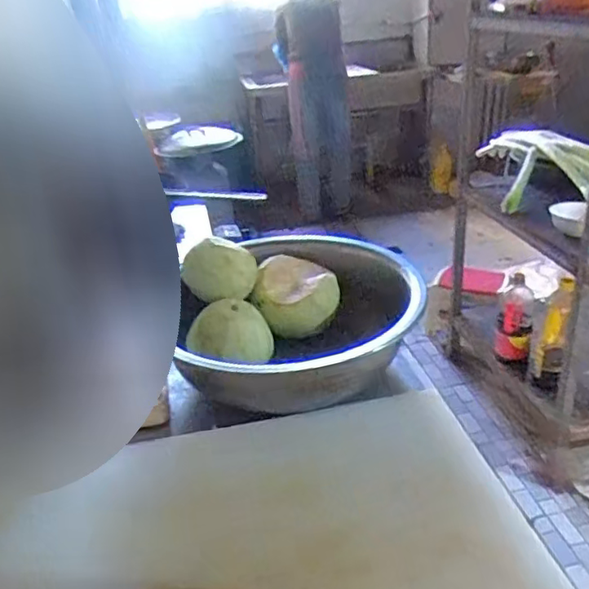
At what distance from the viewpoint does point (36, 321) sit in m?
0.731

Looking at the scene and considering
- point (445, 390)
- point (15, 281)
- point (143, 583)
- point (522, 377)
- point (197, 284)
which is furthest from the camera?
point (445, 390)

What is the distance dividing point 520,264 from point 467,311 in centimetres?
81.2

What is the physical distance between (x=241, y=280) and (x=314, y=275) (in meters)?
0.118

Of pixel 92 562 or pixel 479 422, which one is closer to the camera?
pixel 92 562

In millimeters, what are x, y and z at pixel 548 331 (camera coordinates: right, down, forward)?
(686, 100, 1631)

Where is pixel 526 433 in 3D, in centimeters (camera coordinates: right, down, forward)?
(68.8, 41.2, 179.1)

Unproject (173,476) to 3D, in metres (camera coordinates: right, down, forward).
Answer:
(-0.132, 0.199, 0.660)

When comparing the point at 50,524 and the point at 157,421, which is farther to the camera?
the point at 157,421

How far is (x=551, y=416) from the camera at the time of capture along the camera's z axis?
1567 millimetres

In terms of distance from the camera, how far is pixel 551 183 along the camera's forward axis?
1695mm

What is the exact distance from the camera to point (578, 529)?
1.482m

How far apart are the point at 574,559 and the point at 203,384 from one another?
1101 mm

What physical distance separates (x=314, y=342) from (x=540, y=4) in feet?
3.227

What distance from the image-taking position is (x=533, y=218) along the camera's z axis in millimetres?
1683

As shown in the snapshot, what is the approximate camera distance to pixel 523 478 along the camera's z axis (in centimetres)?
165.1

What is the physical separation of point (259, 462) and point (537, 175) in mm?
1374

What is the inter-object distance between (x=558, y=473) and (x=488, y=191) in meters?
0.807

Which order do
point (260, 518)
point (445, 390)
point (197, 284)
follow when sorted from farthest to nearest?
point (445, 390) → point (197, 284) → point (260, 518)

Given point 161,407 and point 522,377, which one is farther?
point 522,377

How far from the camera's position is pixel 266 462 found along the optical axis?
69.1 cm

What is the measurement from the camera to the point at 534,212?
66.44 inches

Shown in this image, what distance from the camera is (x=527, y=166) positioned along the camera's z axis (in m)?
1.767
